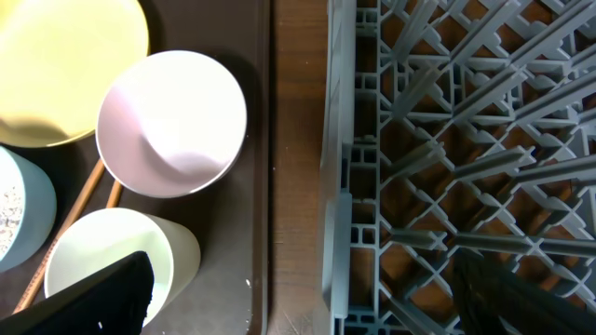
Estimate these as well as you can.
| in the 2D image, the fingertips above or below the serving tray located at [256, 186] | below |
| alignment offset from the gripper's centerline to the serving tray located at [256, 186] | 4 centimeters left / 6 centimeters down |
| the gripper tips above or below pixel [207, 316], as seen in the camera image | above |
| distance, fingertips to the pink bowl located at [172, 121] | 23 centimeters |
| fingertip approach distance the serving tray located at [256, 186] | 16 centimeters |
